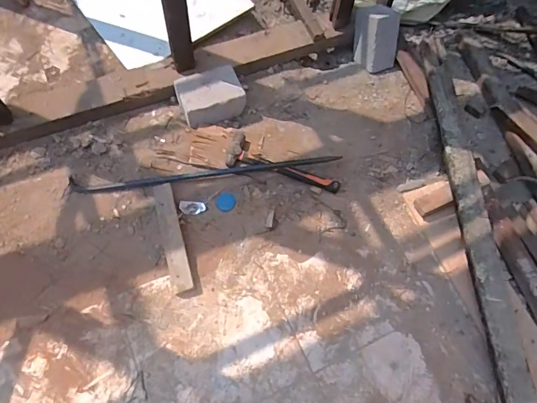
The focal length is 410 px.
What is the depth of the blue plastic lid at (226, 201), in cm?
123.6
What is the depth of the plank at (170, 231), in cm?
115.8
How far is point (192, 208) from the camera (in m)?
1.218
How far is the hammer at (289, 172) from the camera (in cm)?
126.4
